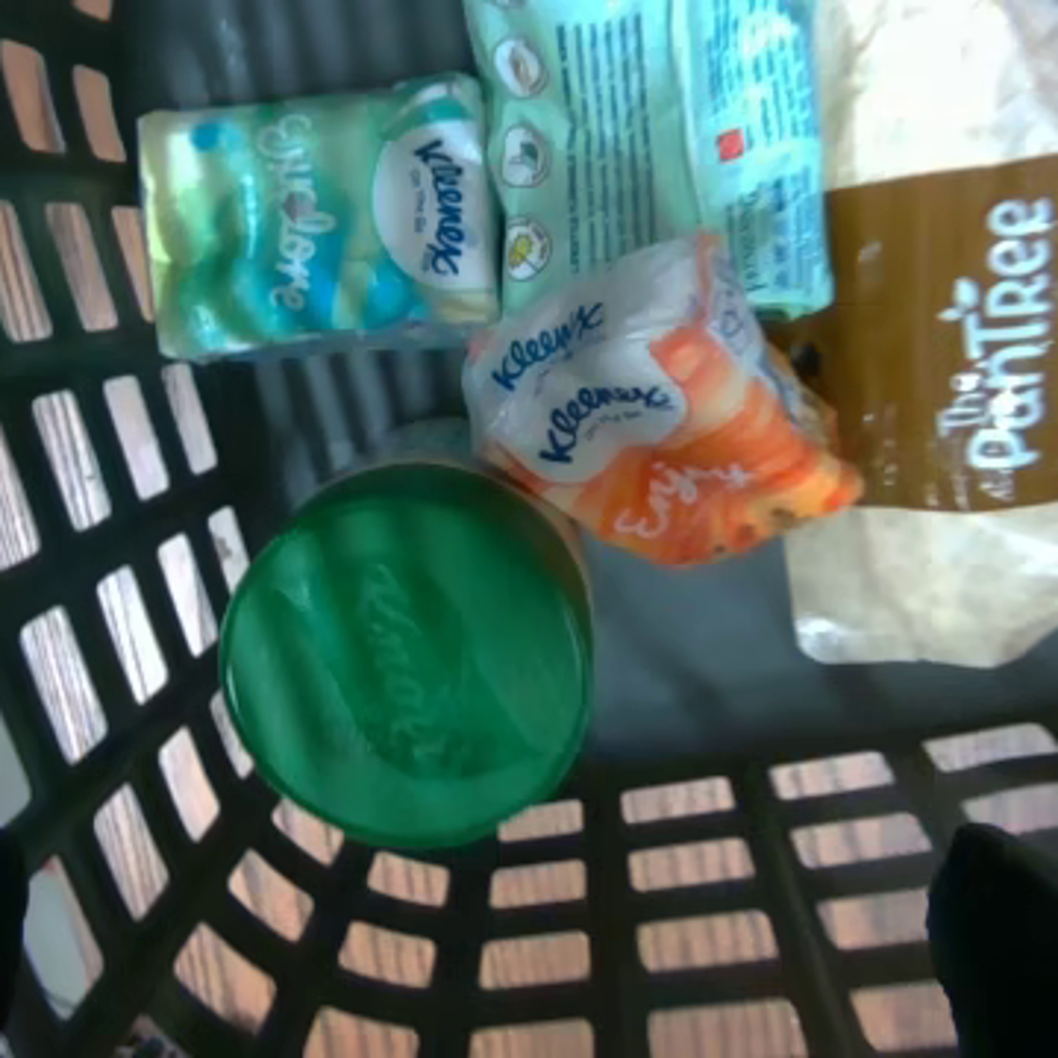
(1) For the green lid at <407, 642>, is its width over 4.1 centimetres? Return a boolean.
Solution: true
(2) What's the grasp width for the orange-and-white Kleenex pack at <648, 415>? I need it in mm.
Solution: 52 millimetres
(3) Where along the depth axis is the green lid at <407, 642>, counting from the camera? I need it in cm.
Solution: 16.6 centimetres
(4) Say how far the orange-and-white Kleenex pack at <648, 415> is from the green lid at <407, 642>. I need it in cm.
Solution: 5.9 centimetres
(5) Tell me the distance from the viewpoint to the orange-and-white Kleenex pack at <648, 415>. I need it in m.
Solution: 0.173 metres
